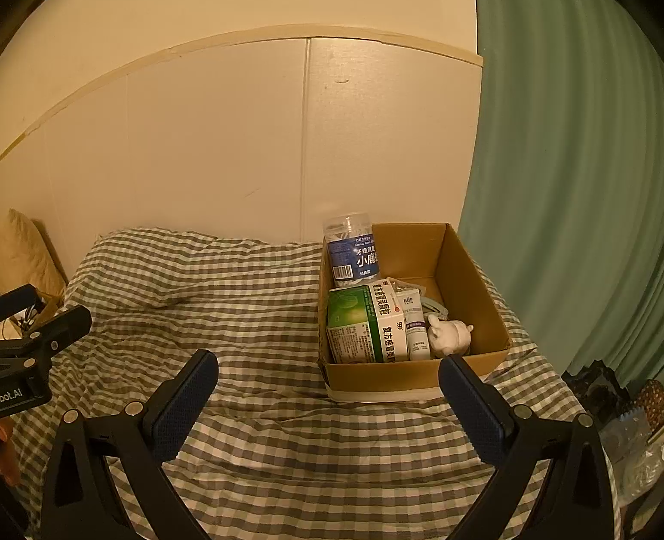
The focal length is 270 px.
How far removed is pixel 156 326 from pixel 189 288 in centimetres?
9.2

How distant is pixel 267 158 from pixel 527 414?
491 millimetres

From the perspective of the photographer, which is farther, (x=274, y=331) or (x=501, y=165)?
(x=501, y=165)

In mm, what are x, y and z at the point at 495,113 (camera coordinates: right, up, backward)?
(347, 332, -408)

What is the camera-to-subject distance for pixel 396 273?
0.414 m

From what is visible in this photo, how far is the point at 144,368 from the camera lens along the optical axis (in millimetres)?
284

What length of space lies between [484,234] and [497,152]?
206 mm

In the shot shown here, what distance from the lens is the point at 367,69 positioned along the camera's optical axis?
0.357 metres

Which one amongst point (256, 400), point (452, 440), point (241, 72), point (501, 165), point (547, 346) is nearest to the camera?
point (452, 440)

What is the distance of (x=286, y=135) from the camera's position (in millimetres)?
421

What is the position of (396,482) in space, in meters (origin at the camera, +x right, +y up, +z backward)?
(0.058, -0.186, -0.172)

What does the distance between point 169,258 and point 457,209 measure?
585 mm

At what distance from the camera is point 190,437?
0.189 meters

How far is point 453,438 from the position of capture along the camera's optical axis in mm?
208

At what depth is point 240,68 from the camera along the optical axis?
34.7 centimetres

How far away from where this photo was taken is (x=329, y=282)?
0.314 meters

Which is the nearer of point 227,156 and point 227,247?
point 227,156

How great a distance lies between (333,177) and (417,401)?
1.270ft

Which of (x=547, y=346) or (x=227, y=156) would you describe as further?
(x=547, y=346)

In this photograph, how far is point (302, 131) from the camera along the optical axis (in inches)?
16.44

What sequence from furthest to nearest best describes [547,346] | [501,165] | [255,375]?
[547,346] > [501,165] > [255,375]

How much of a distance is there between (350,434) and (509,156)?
63.4 cm

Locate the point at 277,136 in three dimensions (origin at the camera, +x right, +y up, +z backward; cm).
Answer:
(-9.6, 23.8, -42.1)
